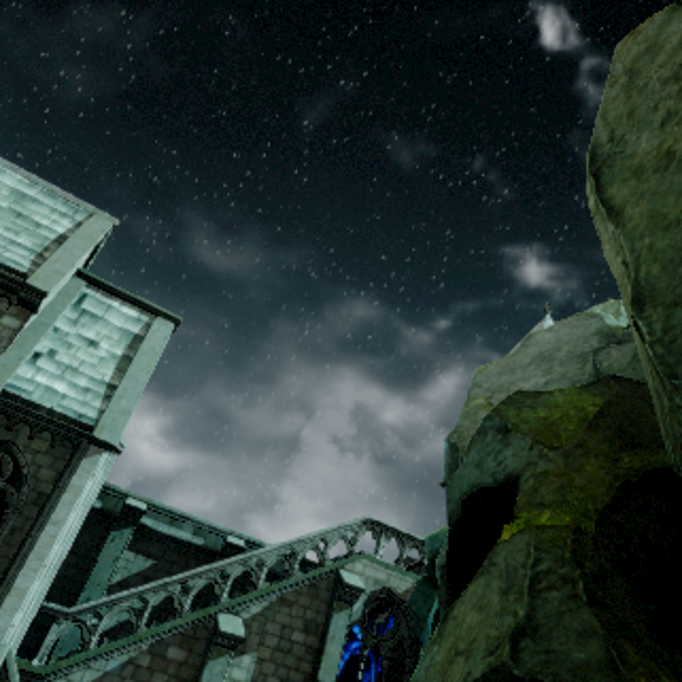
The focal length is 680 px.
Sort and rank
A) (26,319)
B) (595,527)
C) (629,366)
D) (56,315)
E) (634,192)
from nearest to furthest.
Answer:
(595,527)
(634,192)
(629,366)
(26,319)
(56,315)

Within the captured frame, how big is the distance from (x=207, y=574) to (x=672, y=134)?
17.8 m

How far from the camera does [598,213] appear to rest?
6.54m

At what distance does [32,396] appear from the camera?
1929cm

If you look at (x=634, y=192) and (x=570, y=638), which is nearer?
(x=570, y=638)

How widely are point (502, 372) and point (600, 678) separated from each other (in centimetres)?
966

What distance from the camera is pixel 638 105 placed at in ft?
21.1

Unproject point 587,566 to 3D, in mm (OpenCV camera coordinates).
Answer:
(1870, 1686, 4877)

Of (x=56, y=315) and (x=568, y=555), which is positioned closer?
(x=568, y=555)

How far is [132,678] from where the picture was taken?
18.1 m

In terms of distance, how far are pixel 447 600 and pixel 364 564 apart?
14898 mm

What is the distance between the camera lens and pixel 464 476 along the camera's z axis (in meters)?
7.64

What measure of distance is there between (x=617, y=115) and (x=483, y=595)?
4.92m

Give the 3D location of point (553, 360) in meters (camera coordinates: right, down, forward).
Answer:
(4.27, 0.37, 12.93)

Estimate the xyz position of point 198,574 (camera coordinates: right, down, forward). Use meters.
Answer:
(-3.69, 6.44, 19.84)

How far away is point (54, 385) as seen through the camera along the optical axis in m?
20.1

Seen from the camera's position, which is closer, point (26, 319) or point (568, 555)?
point (568, 555)

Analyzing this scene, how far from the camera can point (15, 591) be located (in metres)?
17.0

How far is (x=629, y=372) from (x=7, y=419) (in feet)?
51.4

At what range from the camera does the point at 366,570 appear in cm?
2203

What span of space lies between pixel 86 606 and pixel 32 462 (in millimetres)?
3861

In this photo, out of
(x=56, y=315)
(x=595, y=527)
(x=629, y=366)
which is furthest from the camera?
(x=56, y=315)

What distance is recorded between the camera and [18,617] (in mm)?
16899
